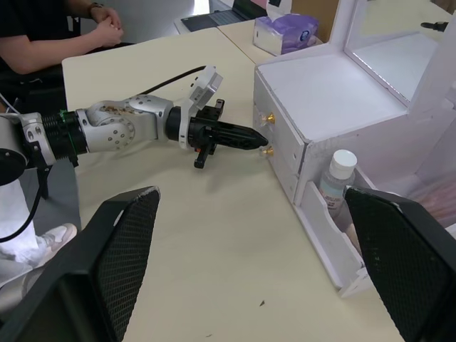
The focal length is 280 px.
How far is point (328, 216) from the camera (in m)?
0.287
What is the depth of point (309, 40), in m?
0.662
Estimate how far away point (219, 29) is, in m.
0.731
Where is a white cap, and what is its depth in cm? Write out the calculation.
Pixel: (344, 162)
Opposite edges: (336, 178), (349, 151)
Apparent size = √((349 − 336)² + (178 − 151)²) = 30 px
Actual size ≈ 2.9 cm
Distance = focal length × actual size ÷ apparent size = 280 × 2.9 ÷ 30 = 27.1 cm
